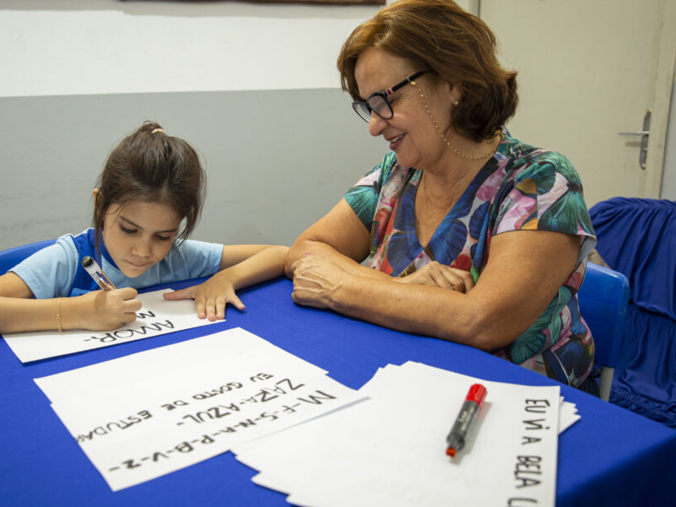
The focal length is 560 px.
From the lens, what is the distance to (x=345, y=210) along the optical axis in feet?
5.05

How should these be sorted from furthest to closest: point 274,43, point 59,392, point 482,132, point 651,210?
point 274,43 → point 651,210 → point 482,132 → point 59,392

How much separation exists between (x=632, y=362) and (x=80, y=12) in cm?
253

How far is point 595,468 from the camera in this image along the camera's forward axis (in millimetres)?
648

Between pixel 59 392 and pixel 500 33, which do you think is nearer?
pixel 59 392

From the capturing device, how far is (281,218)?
10.0 ft

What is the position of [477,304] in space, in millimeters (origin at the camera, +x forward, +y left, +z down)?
(1050, -257, 94)

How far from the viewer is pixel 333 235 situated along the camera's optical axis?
1517mm

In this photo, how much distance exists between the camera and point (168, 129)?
2613mm

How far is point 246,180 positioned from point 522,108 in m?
1.75

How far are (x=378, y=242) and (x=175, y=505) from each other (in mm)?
981

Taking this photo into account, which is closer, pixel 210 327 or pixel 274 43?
pixel 210 327

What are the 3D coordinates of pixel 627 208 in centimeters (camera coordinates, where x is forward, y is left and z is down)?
(207, -103, -16)

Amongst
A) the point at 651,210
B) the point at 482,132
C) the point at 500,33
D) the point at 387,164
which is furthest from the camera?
the point at 500,33

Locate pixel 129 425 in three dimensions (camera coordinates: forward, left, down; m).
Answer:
(0.73, 0.28, 0.23)

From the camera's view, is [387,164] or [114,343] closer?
[114,343]

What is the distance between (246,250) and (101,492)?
1.05m

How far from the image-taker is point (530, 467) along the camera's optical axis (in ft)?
2.11

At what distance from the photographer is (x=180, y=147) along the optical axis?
4.55ft

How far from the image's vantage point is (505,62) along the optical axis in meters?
3.48

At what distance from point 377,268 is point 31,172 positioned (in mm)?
1688

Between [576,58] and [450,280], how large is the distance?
2410 millimetres

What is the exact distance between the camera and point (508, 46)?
11.3 feet
